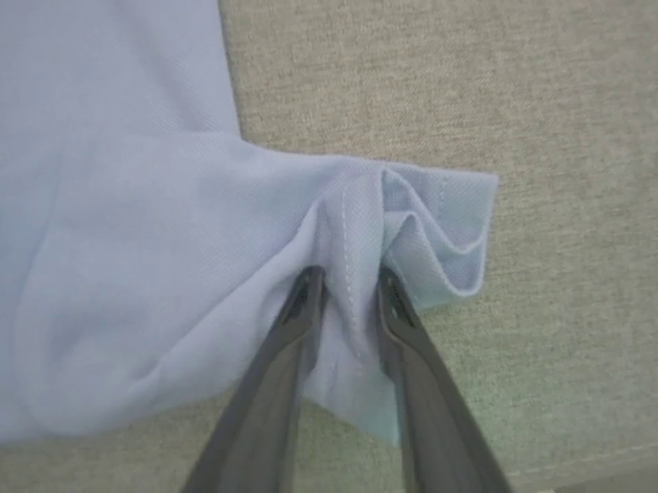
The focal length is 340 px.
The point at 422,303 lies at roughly 97 millimetres from the camera.
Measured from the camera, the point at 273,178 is 94 millimetres away.
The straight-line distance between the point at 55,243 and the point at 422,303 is 108 millimetres.
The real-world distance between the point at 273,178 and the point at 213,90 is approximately 34 millimetres.
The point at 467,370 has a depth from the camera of 96 millimetres.
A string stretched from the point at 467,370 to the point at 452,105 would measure 77 millimetres.
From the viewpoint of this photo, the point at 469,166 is 96 millimetres away.
